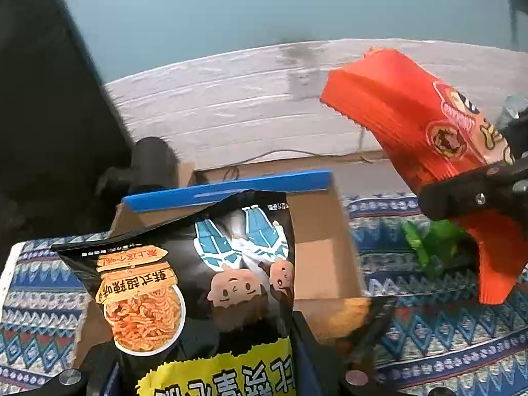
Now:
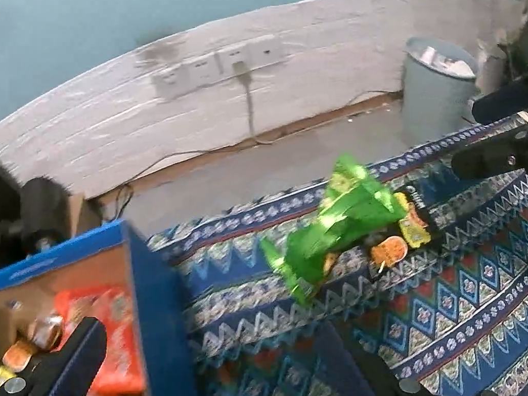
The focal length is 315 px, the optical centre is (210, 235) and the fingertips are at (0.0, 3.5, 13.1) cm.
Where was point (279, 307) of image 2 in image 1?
[413, 276]
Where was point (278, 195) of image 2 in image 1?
[415, 193]
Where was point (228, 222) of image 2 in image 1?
[379, 204]
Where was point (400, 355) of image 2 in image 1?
[508, 328]
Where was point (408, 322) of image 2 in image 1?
[514, 307]
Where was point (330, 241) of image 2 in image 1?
[462, 231]
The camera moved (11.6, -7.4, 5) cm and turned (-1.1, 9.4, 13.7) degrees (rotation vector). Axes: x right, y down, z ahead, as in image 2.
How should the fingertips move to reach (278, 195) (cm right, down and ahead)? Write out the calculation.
Match in image 1: (415, 193)
Lens distortion: too large to triangulate
Depth: about 33.5 cm
Right of the camera = (x - centre x) * depth / focal length = (278 - 210) * 33.5 / 315 = 7.2 cm
Down from the camera = (y - centre y) * depth / focal length = (195 - 235) * 33.5 / 315 = -4.3 cm
From the fingertips = (right, down, depth) - fingertips = (7.2, -4.3, 33.5) - (0.0, 3.5, 13.1) = (7.2, -7.8, 20.4) cm
Would the fingertips close on that exact spot? no
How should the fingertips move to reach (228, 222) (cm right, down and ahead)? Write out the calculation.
Match in image 1: (379, 204)
Lens distortion: too large to triangulate
Depth: about 32.8 cm
Right of the camera = (x - centre x) * depth / focal length = (228 - 210) * 32.8 / 315 = 1.9 cm
Down from the camera = (y - centre y) * depth / focal length = (222 - 235) * 32.8 / 315 = -1.4 cm
From the fingertips = (right, down, depth) - fingertips = (1.9, -1.4, 32.8) - (0.0, 3.5, 13.1) = (1.9, -4.9, 19.7) cm
Would the fingertips close on that exact spot? no
